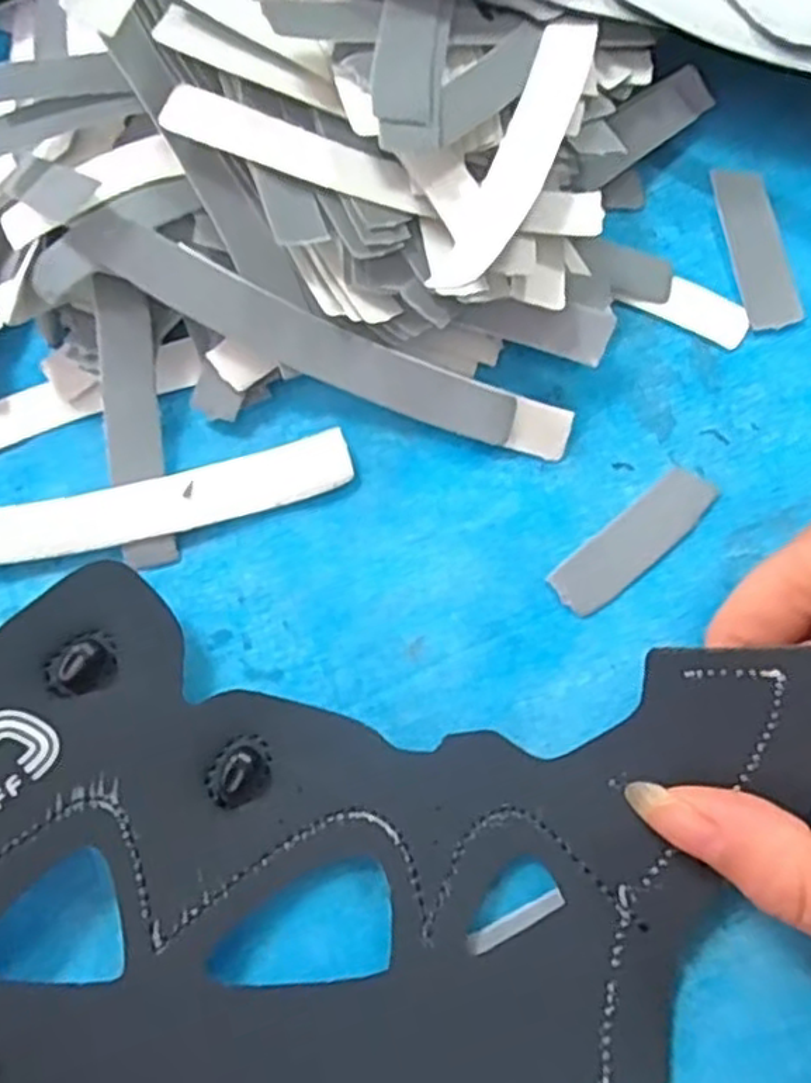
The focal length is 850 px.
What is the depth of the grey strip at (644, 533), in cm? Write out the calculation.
Edges: (562, 604), (707, 480)
True span: about 4.6 cm
Span in the image = sqrt((707 - 562)^2 + (604 - 480)^2) = 191 px
Depth = focal length * true span / span in the image = 850 * 4.6 / 191 = 20.5 cm
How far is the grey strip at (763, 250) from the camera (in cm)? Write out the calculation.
Edges: (733, 170), (780, 330)
True span: about 4.3 cm
Span in the image = sqrt((780 - 733)^2 + (330 - 170)^2) = 167 px
Depth = focal length * true span / span in the image = 850 * 4.3 / 167 = 21.9 cm
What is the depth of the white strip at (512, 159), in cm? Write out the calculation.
Edges: (584, 21), (458, 294)
True span: about 7.0 cm
Span in the image = sqrt((584 - 458)^2 + (294 - 21)^2) = 301 px
Depth = focal length * true span / span in the image = 850 * 7.0 / 301 = 19.8 cm
